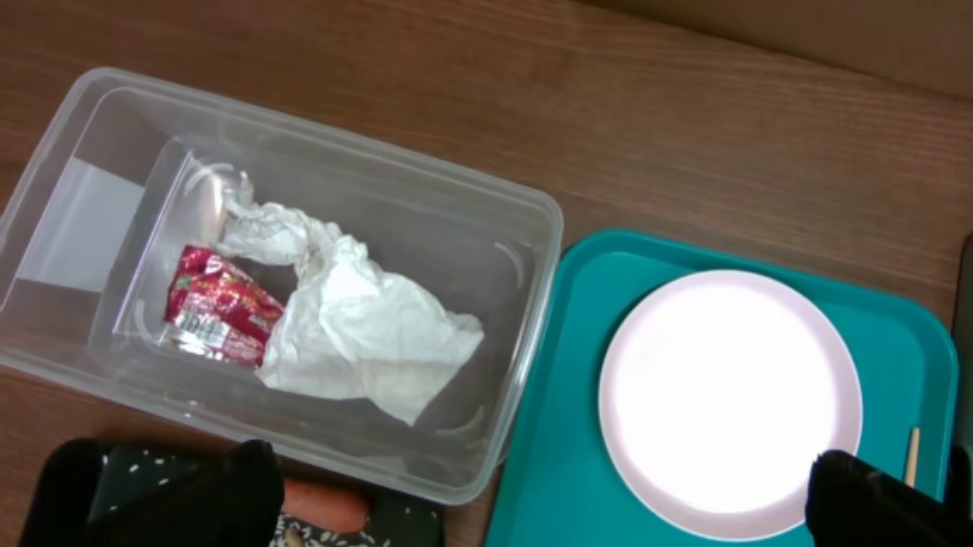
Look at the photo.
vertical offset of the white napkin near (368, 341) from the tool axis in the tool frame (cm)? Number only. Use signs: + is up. -13.4
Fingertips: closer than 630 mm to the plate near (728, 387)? Yep.
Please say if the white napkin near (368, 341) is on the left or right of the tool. left
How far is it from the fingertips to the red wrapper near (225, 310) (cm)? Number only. 36.1
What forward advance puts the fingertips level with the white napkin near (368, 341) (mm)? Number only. 247
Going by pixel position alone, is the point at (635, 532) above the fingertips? Nope.
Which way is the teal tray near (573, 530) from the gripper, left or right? right
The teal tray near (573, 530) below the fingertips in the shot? Yep.
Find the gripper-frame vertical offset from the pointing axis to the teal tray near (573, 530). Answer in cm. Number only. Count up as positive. -26.4
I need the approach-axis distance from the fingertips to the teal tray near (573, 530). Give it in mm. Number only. 202
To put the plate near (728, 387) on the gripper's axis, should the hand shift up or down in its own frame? down
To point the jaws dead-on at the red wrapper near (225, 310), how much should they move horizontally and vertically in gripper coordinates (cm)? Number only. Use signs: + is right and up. -22.2, -11.7
